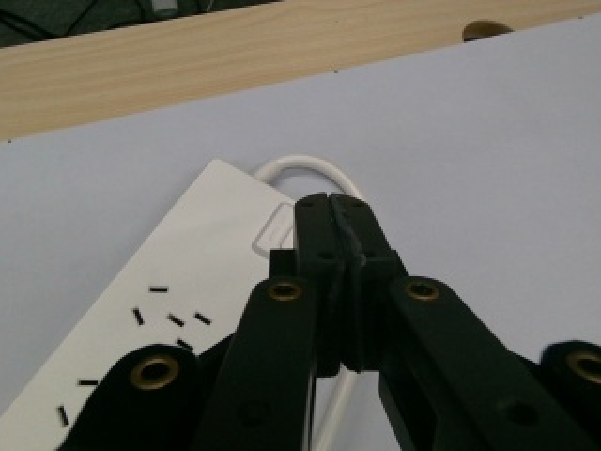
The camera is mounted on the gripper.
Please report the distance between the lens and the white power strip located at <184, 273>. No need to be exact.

178 mm

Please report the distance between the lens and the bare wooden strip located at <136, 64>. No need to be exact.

283 mm

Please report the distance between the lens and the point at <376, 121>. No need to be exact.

248 mm

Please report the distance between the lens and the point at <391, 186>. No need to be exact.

229 mm

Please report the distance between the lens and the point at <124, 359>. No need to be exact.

63 mm

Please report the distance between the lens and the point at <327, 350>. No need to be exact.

86 mm

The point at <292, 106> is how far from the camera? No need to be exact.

249 mm

